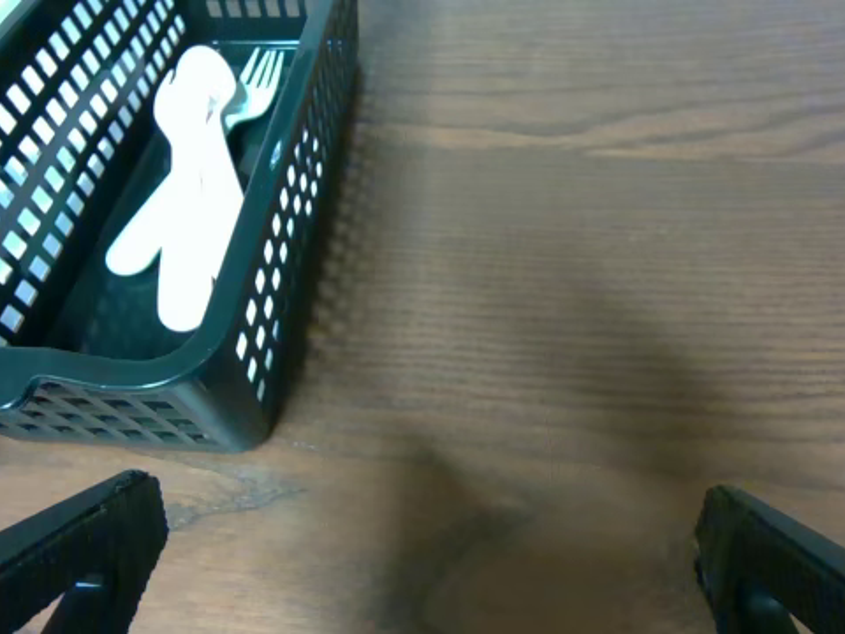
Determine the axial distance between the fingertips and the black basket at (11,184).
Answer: About 0.149 metres, forward only.
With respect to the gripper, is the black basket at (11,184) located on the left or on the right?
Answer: Left, no doubt.
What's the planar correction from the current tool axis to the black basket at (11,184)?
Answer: Shift 0.163 metres to the left and 0.026 metres up.
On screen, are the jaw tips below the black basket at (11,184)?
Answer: Yes.
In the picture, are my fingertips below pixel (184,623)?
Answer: No.
